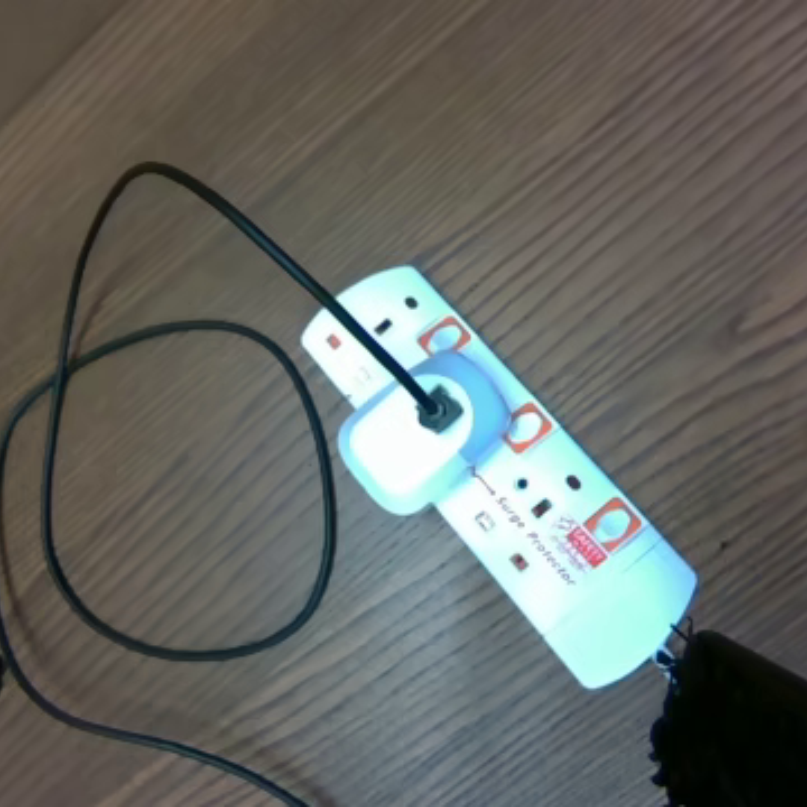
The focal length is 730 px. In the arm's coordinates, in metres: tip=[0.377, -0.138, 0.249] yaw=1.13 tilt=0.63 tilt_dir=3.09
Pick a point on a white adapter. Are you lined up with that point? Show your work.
White adapter: at (592, 574)
Where the gripper would land, going straight down: (471, 557)
Offset right in the image ≈ 0.050 m
Offset up in the image ≈ -0.005 m
Image right, in the arm's axes = (cos(yaw), sin(yaw)) = (cos(1.13), sin(1.13)) = (0.427, 0.904)
Image up, in the arm's axes = (-sin(yaw), cos(yaw)) = (-0.904, 0.427)
Move = offset right × image right + offset up × image up = 0.050 × (0.427, 0.904) + (-0.005) × (-0.904, 0.427) = (0.026, 0.043) m
New position = tip + move = (0.377, -0.138) + (0.026, 0.043) = (0.403, -0.095) m
Distance to move = √(0.026² + 0.043²) = 0.050 m
Lined up (within 0.02 m)? 0.050 ≥ 0.02, so no
